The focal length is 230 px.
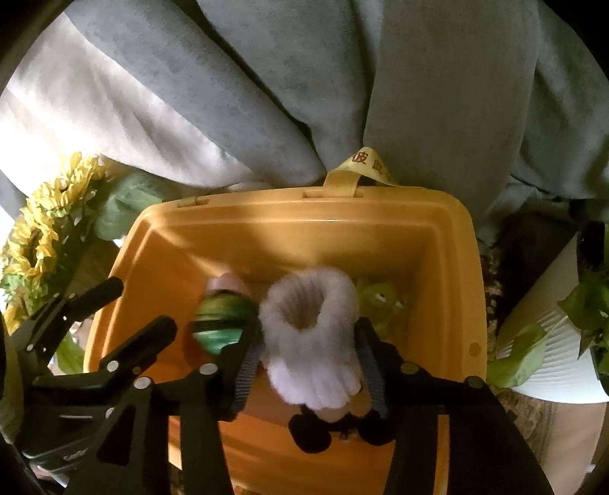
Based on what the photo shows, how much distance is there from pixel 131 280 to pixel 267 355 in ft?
0.55

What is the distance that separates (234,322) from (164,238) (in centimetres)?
13.4

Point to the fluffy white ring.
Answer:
[311,335]

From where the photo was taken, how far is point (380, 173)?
12.3cm

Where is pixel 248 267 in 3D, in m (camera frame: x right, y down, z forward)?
(-0.064, 0.006, 0.244)

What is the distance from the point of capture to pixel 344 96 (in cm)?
12.6

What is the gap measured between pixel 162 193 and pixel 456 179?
0.884 feet

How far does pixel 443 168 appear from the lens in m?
0.12

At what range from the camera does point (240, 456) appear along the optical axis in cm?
11.1

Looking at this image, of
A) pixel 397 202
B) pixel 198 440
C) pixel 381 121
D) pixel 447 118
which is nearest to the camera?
pixel 198 440

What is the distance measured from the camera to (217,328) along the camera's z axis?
16.0 centimetres

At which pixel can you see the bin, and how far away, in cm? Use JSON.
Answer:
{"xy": [304, 213], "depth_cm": 15.5}

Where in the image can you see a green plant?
(525, 360)

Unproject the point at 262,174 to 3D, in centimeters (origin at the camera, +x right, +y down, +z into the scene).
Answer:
(-4.1, -7.8, 19.8)

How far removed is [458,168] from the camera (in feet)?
0.38

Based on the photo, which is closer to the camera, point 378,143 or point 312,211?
point 378,143

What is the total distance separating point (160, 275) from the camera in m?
0.22

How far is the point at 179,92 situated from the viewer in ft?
0.35

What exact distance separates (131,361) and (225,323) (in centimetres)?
8.3

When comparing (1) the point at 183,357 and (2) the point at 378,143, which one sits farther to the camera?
(1) the point at 183,357
